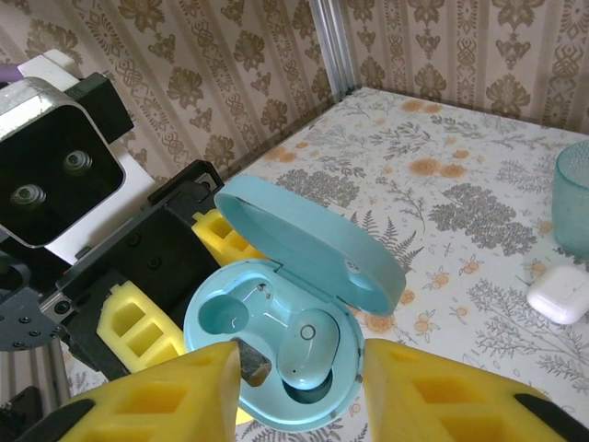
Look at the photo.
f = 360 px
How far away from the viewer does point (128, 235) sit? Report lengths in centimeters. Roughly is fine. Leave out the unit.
15
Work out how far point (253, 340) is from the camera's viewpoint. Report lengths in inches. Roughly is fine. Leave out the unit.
4
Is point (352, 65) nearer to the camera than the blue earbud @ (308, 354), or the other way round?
blue earbud @ (308, 354)
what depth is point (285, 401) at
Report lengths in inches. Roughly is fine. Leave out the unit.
4
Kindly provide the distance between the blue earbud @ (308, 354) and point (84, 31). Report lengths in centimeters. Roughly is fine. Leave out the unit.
61
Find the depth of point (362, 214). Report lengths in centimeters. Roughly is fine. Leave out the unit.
50
